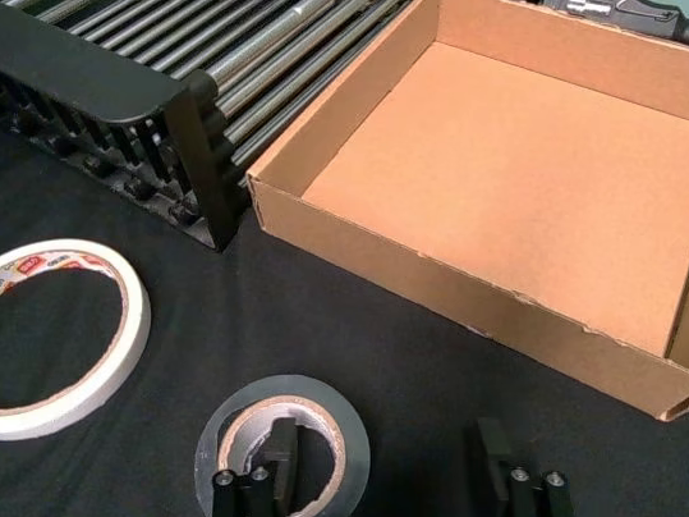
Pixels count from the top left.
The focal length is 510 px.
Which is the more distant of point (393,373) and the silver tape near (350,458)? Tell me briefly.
point (393,373)

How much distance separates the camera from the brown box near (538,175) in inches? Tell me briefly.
10.7 inches from the camera.

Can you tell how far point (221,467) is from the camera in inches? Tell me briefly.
About 6.9 inches from the camera.

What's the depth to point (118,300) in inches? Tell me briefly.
Depth: 9.4 inches.

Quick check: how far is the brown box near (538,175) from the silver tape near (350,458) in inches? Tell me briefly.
It's about 7.2 inches.

